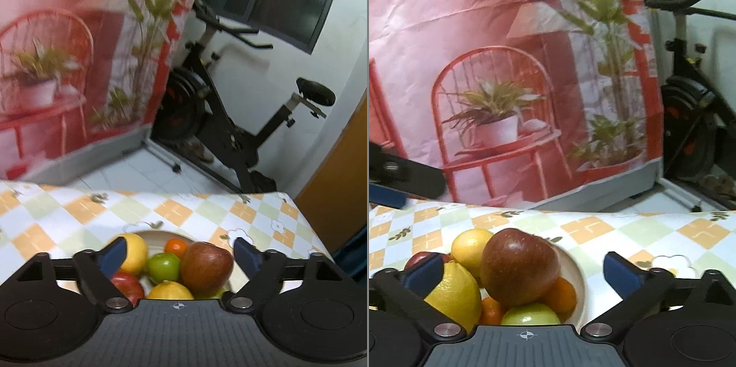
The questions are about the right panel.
Q1. Which of the lemon located at (456, 295) or the checked tablecloth located at (708, 236) is the shorter distance from the camera?
A1. the lemon

Q2. Is the red apple located at (520, 271) more than 5 inches in width?
A2. nope

Q3. depth from camera for the red apple located at (520, 271)
(Unit: inches) Round it. Say it as you would aloud.
A3. seven inches

